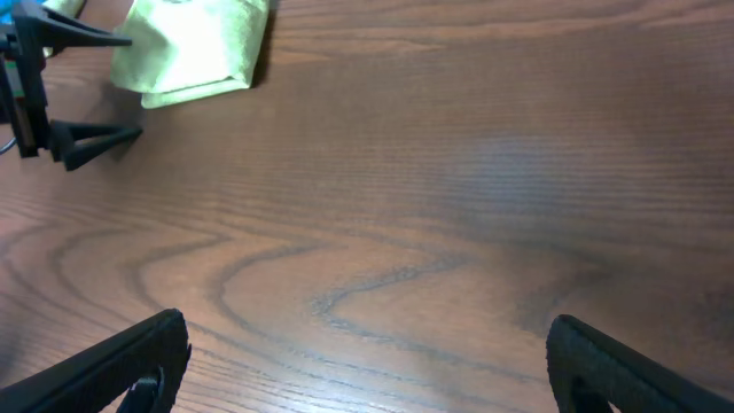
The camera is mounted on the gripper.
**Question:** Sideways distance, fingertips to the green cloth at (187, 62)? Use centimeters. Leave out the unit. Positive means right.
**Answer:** -17.3

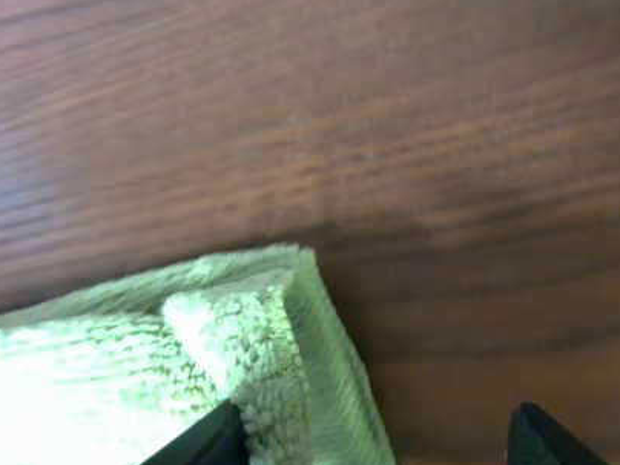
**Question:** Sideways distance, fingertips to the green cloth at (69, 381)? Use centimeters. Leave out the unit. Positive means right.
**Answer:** -8.6

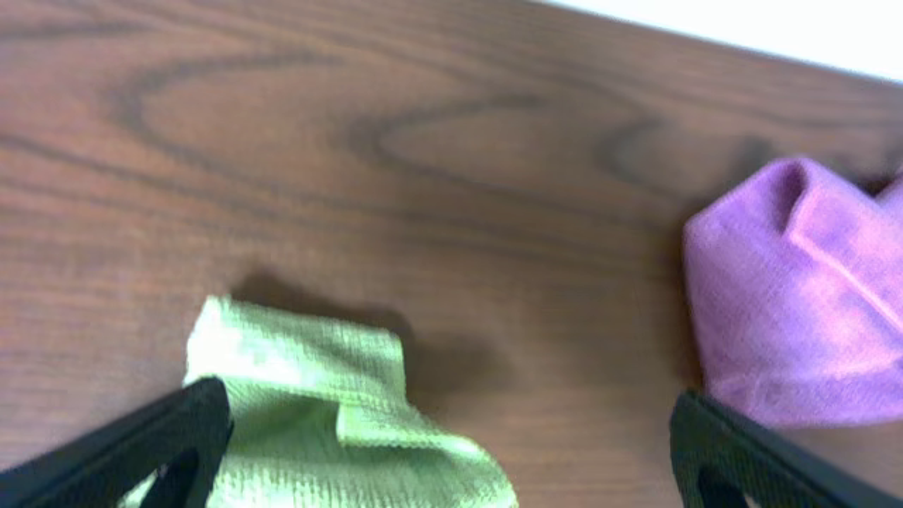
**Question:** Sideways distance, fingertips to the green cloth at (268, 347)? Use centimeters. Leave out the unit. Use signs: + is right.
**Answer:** -6.8

